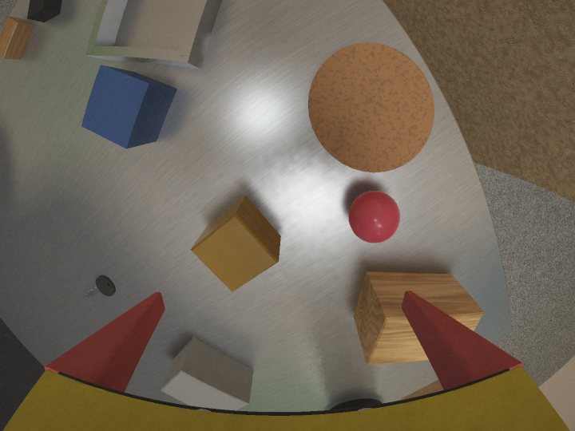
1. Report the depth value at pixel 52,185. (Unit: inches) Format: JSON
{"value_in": 8.4}
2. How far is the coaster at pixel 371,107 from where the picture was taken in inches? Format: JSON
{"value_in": 7.3}
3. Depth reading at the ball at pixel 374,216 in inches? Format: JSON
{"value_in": 7.1}
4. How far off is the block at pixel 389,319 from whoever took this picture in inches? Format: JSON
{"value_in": 7.0}
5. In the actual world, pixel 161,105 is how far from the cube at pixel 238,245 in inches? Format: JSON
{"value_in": 4.7}
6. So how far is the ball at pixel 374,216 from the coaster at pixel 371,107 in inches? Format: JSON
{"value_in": 3.2}
